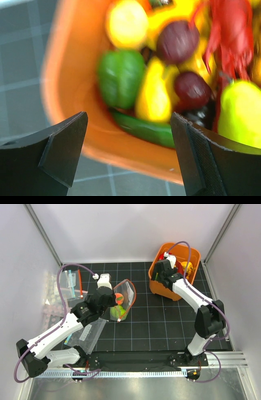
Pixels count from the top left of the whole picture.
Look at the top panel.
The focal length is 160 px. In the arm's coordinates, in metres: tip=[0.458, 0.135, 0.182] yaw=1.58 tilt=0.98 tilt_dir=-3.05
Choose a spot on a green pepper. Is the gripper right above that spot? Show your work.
Green pepper: at (120, 77)
Spot straight below the gripper: (136, 115)
Error right in the image ≈ -0.022 m
Error up in the image ≈ 0.053 m
Image right, in the arm's axes = (cos(yaw), sin(yaw)) = (cos(1.58), sin(1.58)) = (-0.009, 1.000)
Image up, in the arm's axes = (-sin(yaw), cos(yaw)) = (-1.000, -0.009)
Move = error right * image right + error up * image up = -0.022 * (-0.009, 1.000) + 0.053 * (-1.000, -0.009) = (-0.053, -0.022) m
Goal = tip + move = (0.458, 0.135) + (-0.053, -0.022) = (0.405, 0.113) m
Length of the move = sqrt((-0.053)^2 + (-0.022)^2) = 0.057 m
Lined up (within 0.02 m)? 0.057 >= 0.02, so no
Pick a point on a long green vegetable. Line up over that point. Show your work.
Long green vegetable: at (142, 128)
Spot straight below the gripper: (136, 115)
Error right in the image ≈ 0.010 m
Error up in the image ≈ -0.017 m
Image right, in the arm's axes = (cos(yaw), sin(yaw)) = (cos(1.58), sin(1.58)) = (-0.009, 1.000)
Image up, in the arm's axes = (-sin(yaw), cos(yaw)) = (-1.000, -0.009)
Move = error right * image right + error up * image up = 0.010 * (-0.009, 1.000) + (-0.017) * (-1.000, -0.009) = (0.017, 0.010) m
Goal = tip + move = (0.458, 0.135) + (0.017, 0.010) = (0.475, 0.145) m
Length of the move = sqrt(0.017^2 + 0.010^2) = 0.01972 m
Lined up already (within 0.02 m)? 0.01972 < 0.02, so yes
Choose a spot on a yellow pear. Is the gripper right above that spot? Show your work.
Yellow pear: at (153, 98)
Spot straight below the gripper: (136, 115)
Error right in the image ≈ 0.024 m
Error up in the image ≈ 0.025 m
Image right, in the arm's axes = (cos(yaw), sin(yaw)) = (cos(1.58), sin(1.58)) = (-0.009, 1.000)
Image up, in the arm's axes = (-sin(yaw), cos(yaw)) = (-1.000, -0.009)
Move = error right * image right + error up * image up = 0.024 * (-0.009, 1.000) + 0.025 * (-1.000, -0.009) = (-0.025, 0.024) m
Goal = tip + move = (0.458, 0.135) + (-0.025, 0.024) = (0.433, 0.159) m
Length of the move = sqrt((-0.025)^2 + 0.024^2) = 0.035 m
Lined up (within 0.02 m)? 0.035 >= 0.02, so no
